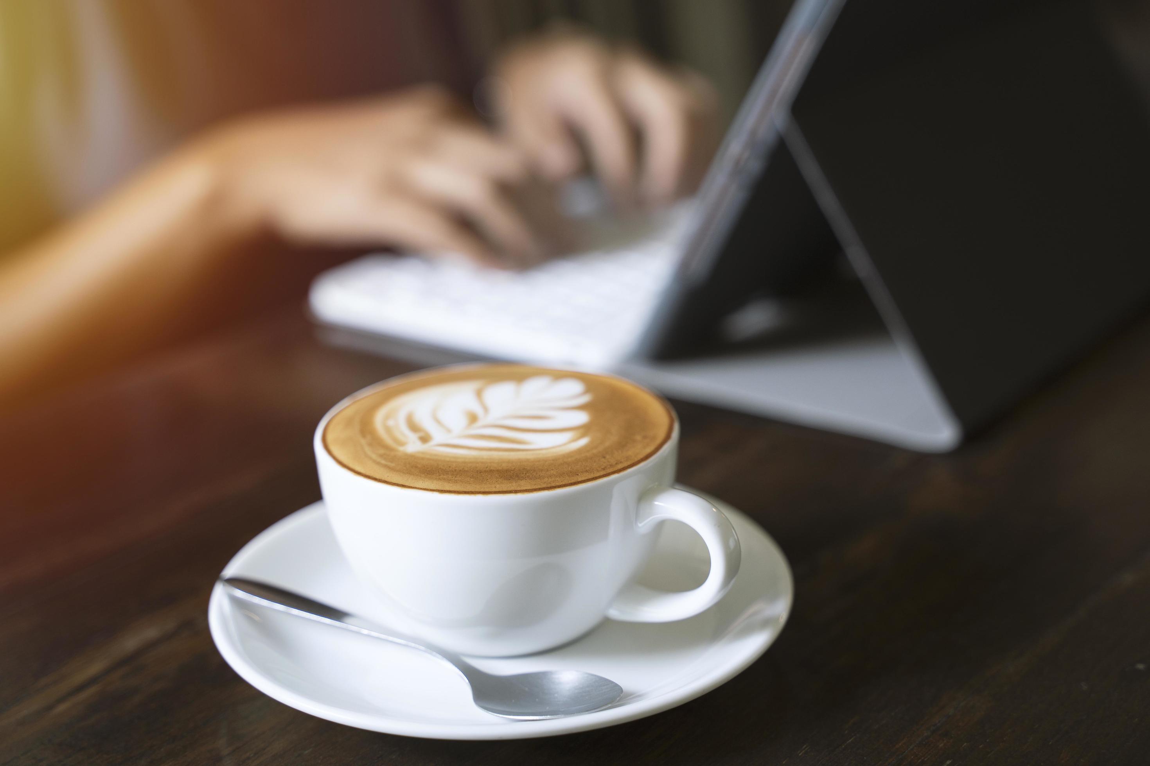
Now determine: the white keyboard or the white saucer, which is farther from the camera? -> That would be the white keyboard.
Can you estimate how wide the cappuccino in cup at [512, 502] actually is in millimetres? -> 77 mm
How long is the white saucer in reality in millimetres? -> 149 mm end to end.
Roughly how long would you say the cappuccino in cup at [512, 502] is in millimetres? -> I'd say 112 mm.
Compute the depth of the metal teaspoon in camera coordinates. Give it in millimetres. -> About 395 mm.
